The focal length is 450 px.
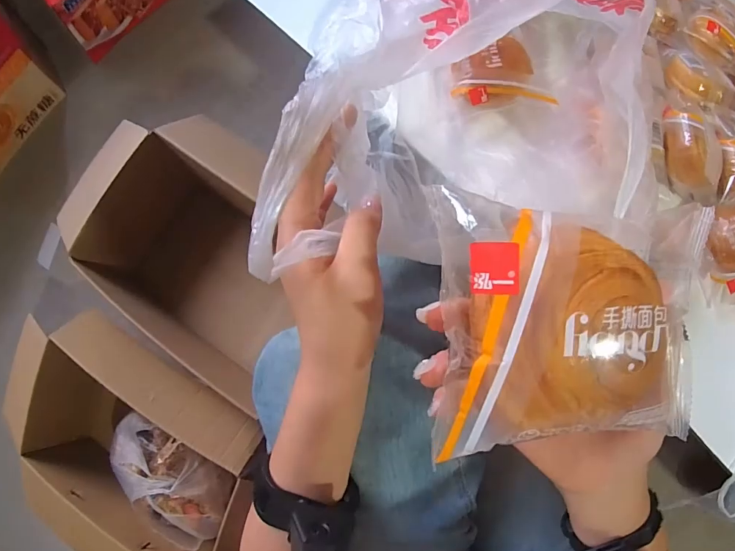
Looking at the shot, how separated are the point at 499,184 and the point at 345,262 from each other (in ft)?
0.699

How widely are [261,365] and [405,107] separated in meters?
0.275

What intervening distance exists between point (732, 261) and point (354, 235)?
38.3 centimetres

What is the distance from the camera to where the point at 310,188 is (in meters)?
0.242

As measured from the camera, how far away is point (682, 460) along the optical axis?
756 mm

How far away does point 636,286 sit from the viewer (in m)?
0.142

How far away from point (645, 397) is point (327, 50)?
41.8 cm

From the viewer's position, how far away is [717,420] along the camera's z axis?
36.7 cm

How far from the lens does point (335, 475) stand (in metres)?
0.260

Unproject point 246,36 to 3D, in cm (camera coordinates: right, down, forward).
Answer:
(-31.2, -54.4, 93.0)

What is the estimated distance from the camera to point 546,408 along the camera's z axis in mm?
146

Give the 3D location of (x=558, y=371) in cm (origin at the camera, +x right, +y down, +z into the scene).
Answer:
(6.4, 3.3, 14.2)

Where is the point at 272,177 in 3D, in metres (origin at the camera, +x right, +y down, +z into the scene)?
(-0.036, -0.035, 0.162)

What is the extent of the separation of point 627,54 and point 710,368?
1.186 ft

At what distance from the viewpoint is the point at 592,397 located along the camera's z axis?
14.3cm

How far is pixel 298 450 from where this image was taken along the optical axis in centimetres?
25.4

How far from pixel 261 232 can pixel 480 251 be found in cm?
8.0

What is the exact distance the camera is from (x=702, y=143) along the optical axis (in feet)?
1.154
